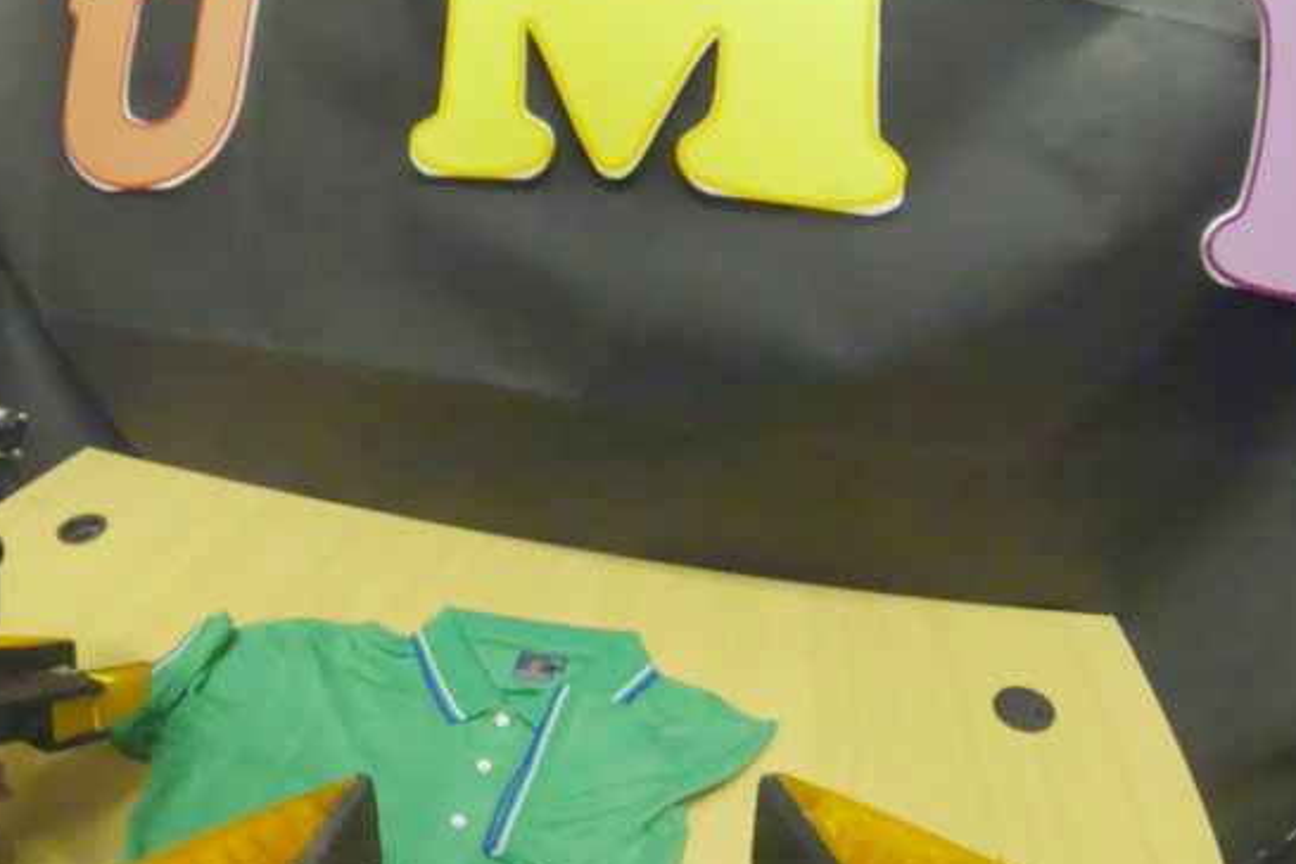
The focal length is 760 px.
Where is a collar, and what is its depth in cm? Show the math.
Position in the image: (468, 646)
Edges: (421, 667), (643, 645)
Size in pixels = √((643 − 421)² + (667 − 645)²) = 223 px
True size ≈ 15.9 cm
Depth = focal length × true size ÷ size in pixels = 760 × 15.9 ÷ 223 = 54.2 cm
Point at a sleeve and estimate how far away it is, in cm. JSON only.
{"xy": [174, 675], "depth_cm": 44.8}
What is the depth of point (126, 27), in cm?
51.2
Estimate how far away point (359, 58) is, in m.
0.486
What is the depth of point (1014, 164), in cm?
39.0
